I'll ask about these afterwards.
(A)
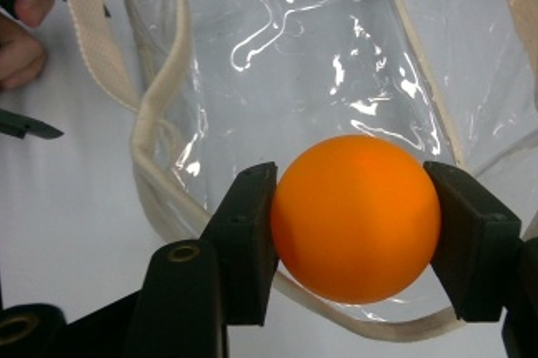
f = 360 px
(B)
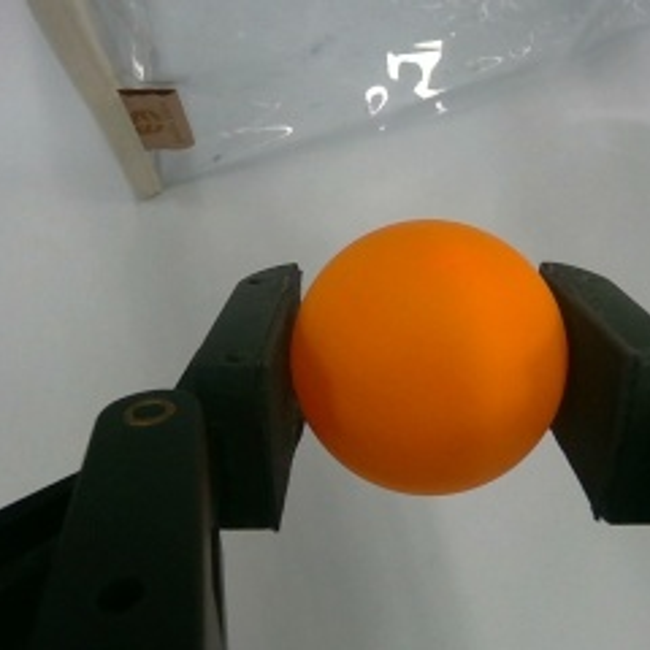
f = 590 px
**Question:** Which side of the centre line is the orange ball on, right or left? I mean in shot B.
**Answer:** right

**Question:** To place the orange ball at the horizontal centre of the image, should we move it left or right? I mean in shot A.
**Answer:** left

